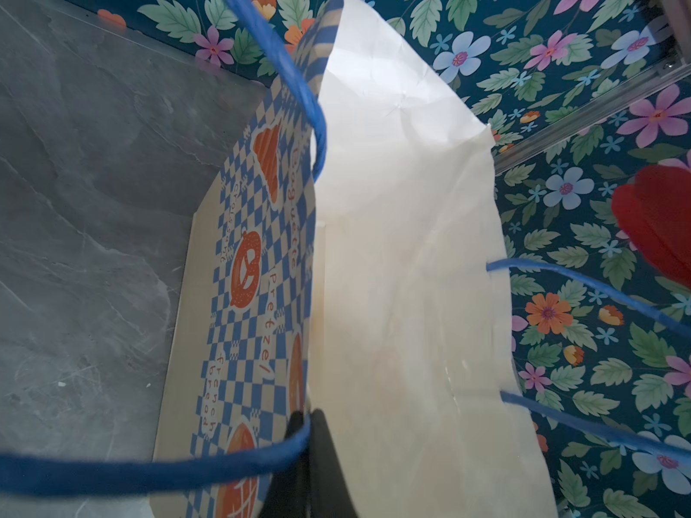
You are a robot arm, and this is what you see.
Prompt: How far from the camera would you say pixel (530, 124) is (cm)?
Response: About 71.1 centimeters

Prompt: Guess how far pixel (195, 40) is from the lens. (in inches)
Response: About 16.0 inches

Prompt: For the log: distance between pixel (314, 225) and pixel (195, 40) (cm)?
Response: About 46.9 centimeters

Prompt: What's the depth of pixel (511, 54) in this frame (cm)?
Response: About 53.2 centimeters

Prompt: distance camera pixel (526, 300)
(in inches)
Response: About 29.9 inches

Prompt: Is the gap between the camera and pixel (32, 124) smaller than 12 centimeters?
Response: No

